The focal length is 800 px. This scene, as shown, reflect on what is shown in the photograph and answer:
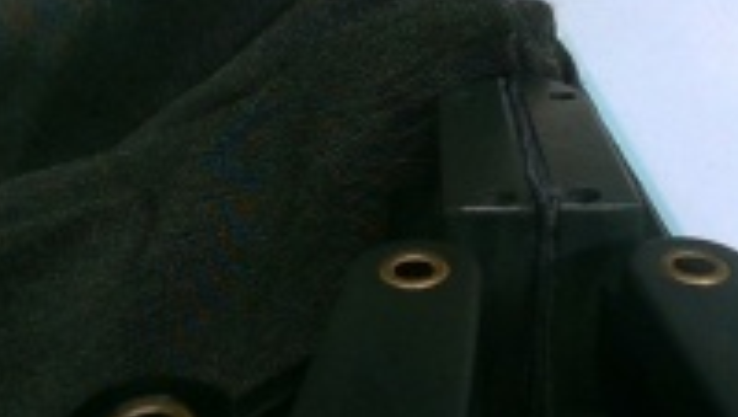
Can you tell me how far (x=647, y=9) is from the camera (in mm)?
222

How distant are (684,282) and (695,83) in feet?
0.518

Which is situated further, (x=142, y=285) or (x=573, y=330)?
(x=142, y=285)

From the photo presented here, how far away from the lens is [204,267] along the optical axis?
19.5 centimetres

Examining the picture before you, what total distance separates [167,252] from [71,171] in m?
0.033

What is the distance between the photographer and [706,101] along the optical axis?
0.700 ft

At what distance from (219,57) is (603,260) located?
14.7cm

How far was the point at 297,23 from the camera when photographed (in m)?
0.207

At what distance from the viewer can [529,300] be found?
0.092 meters

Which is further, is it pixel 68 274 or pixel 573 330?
pixel 68 274

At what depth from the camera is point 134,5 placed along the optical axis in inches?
8.33

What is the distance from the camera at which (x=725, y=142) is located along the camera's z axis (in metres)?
0.210

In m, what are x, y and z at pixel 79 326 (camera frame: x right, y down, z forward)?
(-0.066, 0.027, 0.194)

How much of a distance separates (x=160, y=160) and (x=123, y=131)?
0.016m

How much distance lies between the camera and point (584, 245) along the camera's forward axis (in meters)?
0.090

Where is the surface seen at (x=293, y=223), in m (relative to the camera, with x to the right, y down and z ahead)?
(-0.017, 0.003, 0.193)

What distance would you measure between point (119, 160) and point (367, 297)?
14.3 cm

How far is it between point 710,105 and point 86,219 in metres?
0.166

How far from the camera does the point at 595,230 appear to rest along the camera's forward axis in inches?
3.52

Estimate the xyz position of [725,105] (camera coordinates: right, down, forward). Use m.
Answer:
(0.099, -0.029, 0.213)
